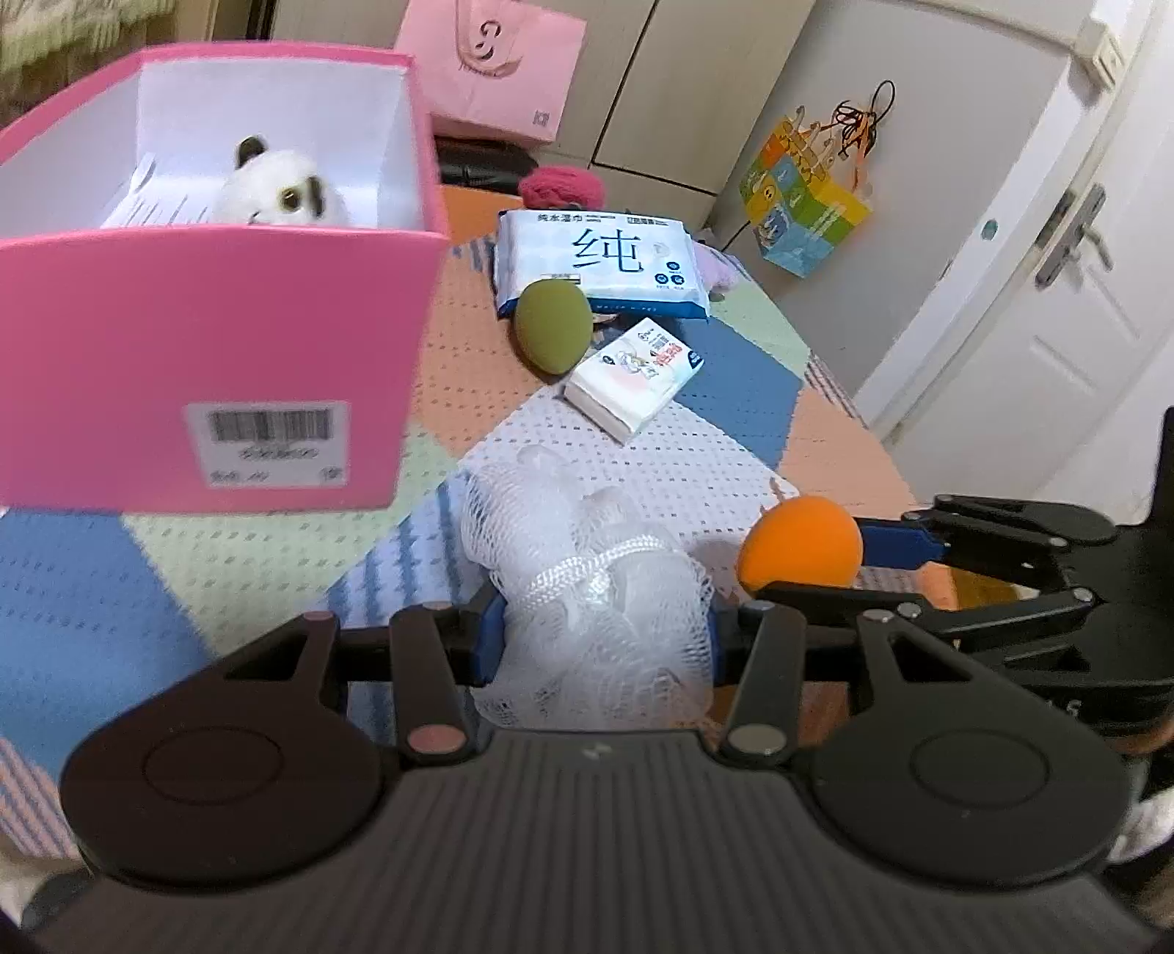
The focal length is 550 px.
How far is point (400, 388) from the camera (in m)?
0.14
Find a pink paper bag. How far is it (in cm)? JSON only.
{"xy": [495, 64], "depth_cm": 74.1}
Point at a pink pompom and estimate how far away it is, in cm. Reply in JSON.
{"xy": [552, 187], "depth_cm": 33.6}
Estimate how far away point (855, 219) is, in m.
0.80
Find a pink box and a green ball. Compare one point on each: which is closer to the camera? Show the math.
Pink box: pixel (181, 362), depth ~ 11.0 cm
Green ball: pixel (552, 316), depth ~ 26.3 cm
Depths: 11.0 < 26.3
Closer to the camera: pink box
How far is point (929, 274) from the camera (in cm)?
69.8
